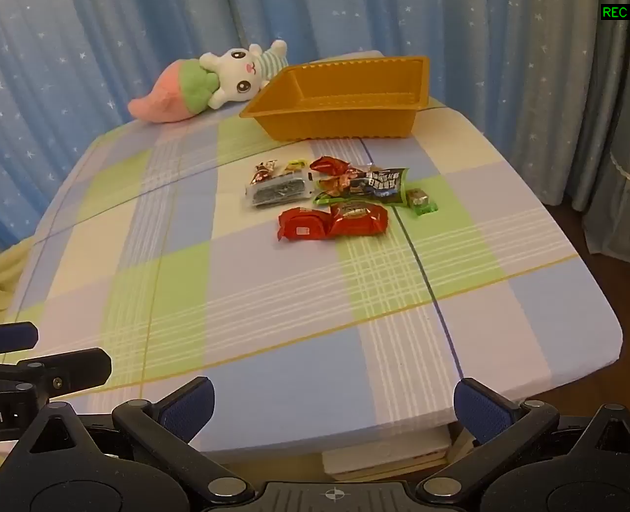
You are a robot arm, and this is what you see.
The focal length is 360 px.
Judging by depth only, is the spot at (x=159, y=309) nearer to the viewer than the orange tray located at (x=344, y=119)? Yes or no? yes
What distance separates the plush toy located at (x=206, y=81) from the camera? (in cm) Maybe 68.5 cm.
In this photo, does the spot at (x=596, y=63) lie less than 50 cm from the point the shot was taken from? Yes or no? no
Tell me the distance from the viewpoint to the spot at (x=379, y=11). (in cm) Roughly 85.3 cm.
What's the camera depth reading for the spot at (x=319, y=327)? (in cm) It's about 32.8 cm away.
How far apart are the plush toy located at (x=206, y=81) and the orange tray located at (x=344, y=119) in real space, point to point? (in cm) Looks like 36.8 cm.
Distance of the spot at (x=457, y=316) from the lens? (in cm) Roughly 30.1 cm from the viewpoint.
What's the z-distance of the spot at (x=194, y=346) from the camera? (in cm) The spot at (x=194, y=346) sits about 34.3 cm away.
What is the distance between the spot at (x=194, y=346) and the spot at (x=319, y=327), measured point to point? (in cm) Best guess: 12.6 cm.
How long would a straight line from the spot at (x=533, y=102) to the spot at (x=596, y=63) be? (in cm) Estimated: 31.0 cm.
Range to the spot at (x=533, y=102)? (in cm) Looks like 110.7 cm.
